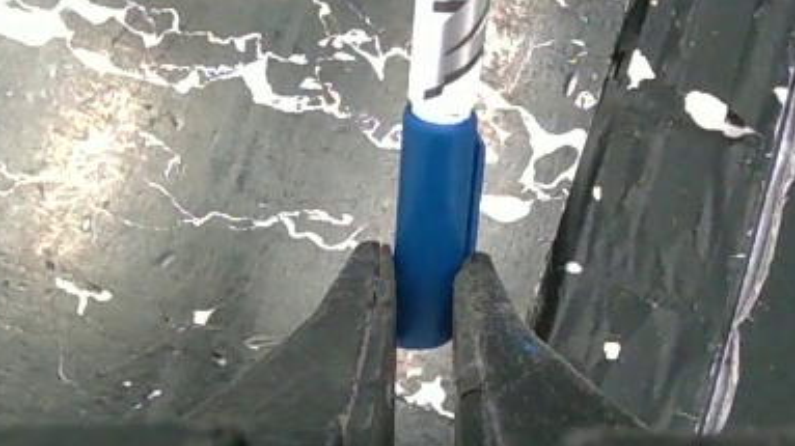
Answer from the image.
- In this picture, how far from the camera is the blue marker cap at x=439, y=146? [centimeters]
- About 12.8 cm from the camera.
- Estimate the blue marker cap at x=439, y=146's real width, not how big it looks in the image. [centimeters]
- It measures about 1.2 cm.
